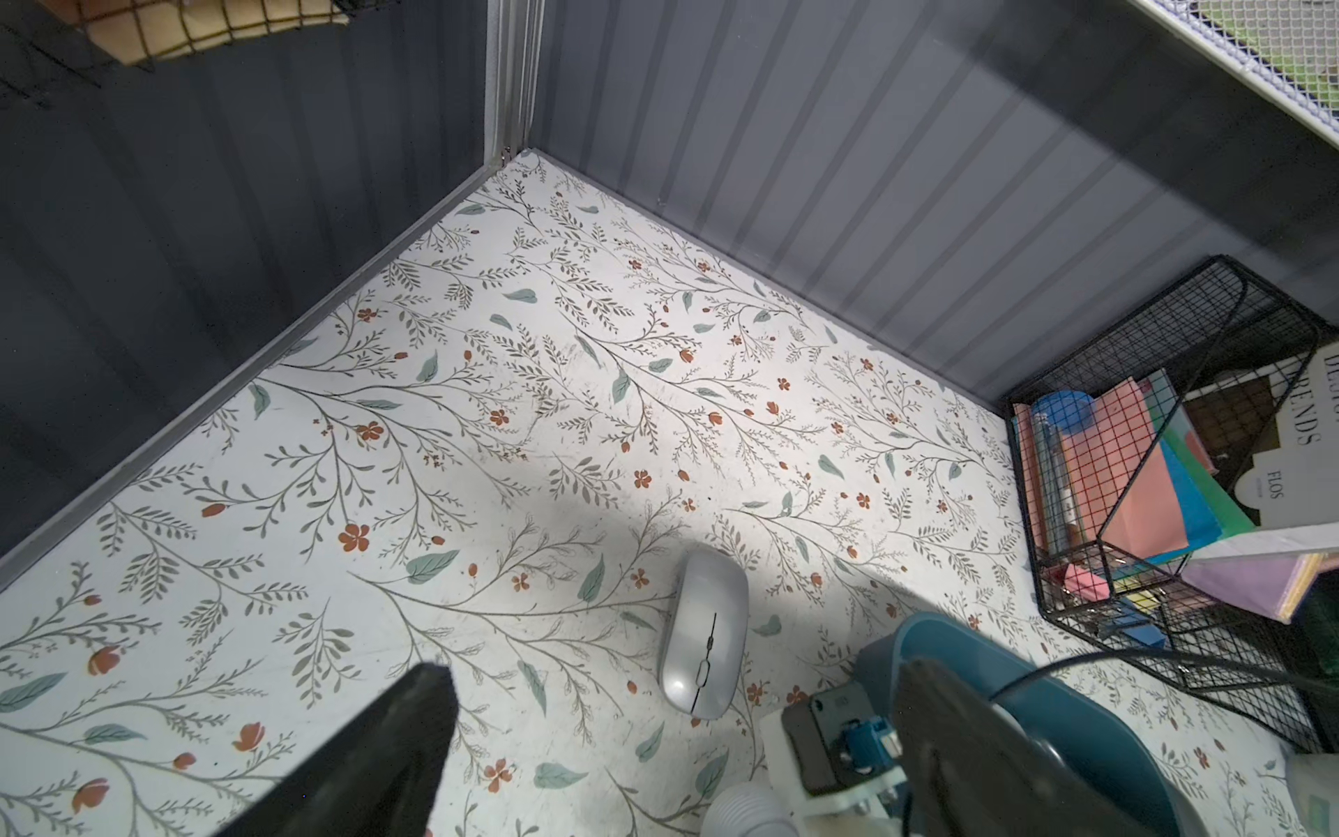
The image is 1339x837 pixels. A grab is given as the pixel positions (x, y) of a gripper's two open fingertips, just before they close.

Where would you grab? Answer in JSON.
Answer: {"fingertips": [[656, 605], [748, 642]]}

